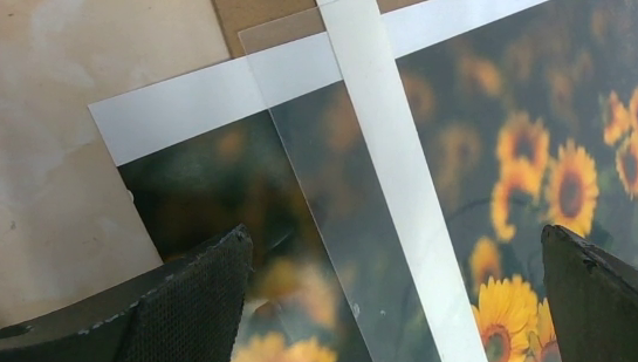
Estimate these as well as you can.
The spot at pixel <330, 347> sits 0.18 meters from the camera.
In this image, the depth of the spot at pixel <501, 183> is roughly 0.22 meters.
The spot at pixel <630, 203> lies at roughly 0.30 meters from the camera.
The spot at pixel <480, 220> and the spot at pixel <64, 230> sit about 0.16 meters from each other.
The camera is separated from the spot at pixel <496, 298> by 0.23 meters.
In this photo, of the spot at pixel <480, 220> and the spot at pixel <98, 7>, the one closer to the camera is the spot at pixel <98, 7>.
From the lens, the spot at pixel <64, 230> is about 0.13 meters away.
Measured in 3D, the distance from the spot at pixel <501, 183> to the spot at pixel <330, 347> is 0.11 meters.
